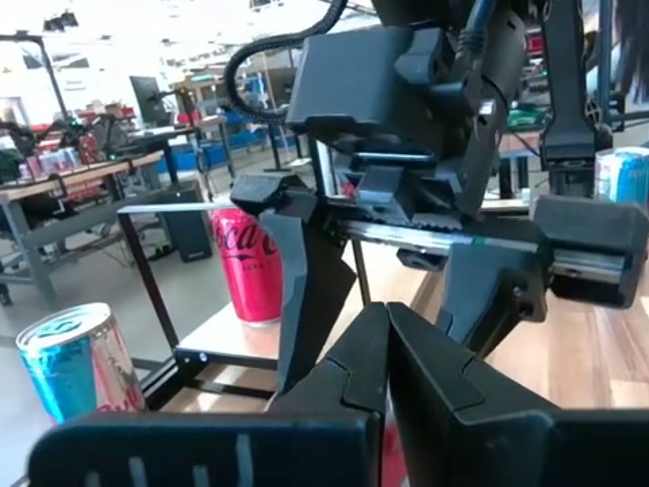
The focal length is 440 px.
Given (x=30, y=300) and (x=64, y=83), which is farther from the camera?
(x=64, y=83)

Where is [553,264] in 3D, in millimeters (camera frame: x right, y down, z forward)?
(87, 8, 161)

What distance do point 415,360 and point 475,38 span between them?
15.4 cm

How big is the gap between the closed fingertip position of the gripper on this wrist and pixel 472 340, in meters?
0.064

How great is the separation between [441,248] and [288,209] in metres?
0.076

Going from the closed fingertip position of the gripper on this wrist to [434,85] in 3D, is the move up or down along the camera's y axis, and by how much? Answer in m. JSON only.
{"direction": "up", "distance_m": 0.073}

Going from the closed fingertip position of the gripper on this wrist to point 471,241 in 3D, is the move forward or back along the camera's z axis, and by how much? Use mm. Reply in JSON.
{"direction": "forward", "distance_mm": 64}

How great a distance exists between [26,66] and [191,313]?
3019 mm

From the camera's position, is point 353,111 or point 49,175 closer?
point 353,111

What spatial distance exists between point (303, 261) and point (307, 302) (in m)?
0.018

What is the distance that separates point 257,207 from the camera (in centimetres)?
22.4

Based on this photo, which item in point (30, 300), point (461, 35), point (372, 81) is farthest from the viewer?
point (30, 300)

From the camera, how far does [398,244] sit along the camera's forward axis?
0.201m

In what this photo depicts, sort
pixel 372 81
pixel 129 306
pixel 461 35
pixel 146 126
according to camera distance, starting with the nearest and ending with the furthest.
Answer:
pixel 372 81 < pixel 461 35 < pixel 129 306 < pixel 146 126

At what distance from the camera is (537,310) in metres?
0.166

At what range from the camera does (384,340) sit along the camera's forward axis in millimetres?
81

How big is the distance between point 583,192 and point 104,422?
68.9 cm

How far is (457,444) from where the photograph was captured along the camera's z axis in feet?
0.184

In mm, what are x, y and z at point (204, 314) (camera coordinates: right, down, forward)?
(-689, 412, 2574)

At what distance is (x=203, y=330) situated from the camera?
16.81 inches

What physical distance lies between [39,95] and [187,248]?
2.048 metres

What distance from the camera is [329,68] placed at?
0.157 meters

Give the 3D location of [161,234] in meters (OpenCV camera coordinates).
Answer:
(-1.402, -0.075, 3.860)

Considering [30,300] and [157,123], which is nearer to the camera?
[30,300]

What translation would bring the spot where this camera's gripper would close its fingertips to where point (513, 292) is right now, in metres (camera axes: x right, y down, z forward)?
(0.056, -0.001, 0.054)

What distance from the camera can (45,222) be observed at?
3.022 m

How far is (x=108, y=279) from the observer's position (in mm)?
3414
